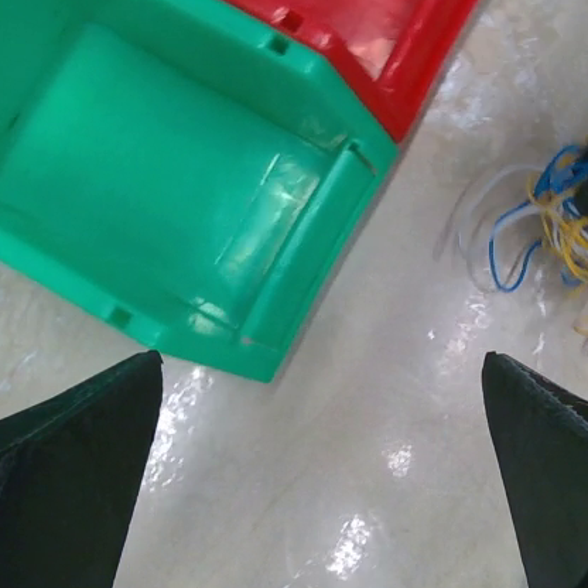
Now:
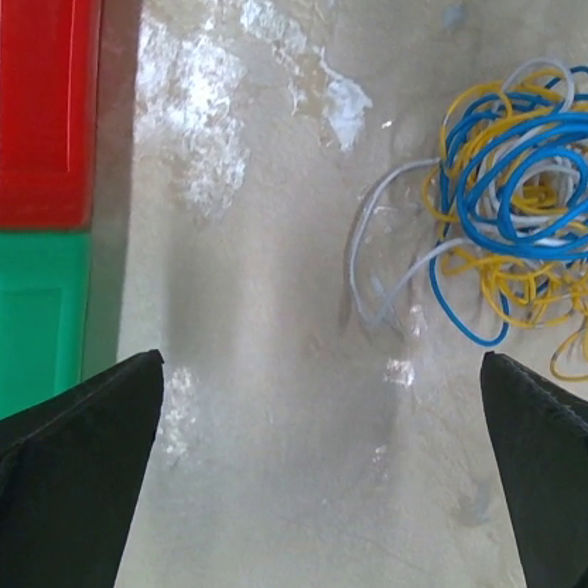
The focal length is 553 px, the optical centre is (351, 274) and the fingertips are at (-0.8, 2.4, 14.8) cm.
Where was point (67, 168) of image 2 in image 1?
[409, 110]
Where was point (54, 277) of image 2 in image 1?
[377, 163]
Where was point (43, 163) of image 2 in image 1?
[406, 97]
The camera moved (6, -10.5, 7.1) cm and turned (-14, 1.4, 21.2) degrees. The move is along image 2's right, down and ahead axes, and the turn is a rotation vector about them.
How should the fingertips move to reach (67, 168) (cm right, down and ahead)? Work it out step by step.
Match in image 1: (409, 110)
Lens distortion: small
With the camera's turn undone = (409, 110) rotated by (14, -1.4, -21.2) degrees = (304, -58)
Disparity in x = 304 - 67 = 237 px
Pixels from centre = 304 - 351 = -47 px
Depth = (focal length × move right - pixels from centre × move ahead) / disparity = (553 × 6 - (-47) × 7.1) / 237 = (3318 - (-333.7)) / 237 = 3651.7 / 237 = 15.4 cm
Right of the camera = (x - centre x) × depth / focal length = (67 - 351) × 15.4 / 553 = -7.9 cm
Down from the camera = (y - centre y) × depth / focal length = (168 - 274) × 15.4 / 553 = -3.0 cm
Offset = (right, down, depth) - fingertips = (-7.9, -3.0, 15.4) - (-0.8, 2.4, 14.8) = (-7.1, -5.4, 0.6) cm
Is that point where the fingertips would close? no
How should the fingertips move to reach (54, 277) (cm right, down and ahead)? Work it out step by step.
Match in image 1: (377, 163)
Lens distortion: small
With the camera's turn undone = (377, 163) rotated by (14, -1.4, -21.2) degrees = (294, 16)
Disparity in y = 16 - 277 = -261 px
Pixels from centre = 16 - 274 = -258 px
Depth = (focal length × move down - pixels from centre × move ahead) / disparity = (553 × (-10.5) - (-258) × 7.1) / (-261) = (-5806.5 - (-1831.8)) / (-261) = -3974.7 / (-261) = 15.2 cm
Right of the camera = (x - centre x) × depth / focal length = (54 - 351) × 15.2 / 553 = -8.2 cm
Down from the camera = (y - centre y) × depth / focal length = (277 - 274) × 15.2 / 553 = 0.1 cm
Offset = (right, down, depth) - fingertips = (-8.2, 0.1, 15.2) - (-0.8, 2.4, 14.8) = (-7.4, -2.3, 0.4) cm
Is that point where the fingertips would close? no
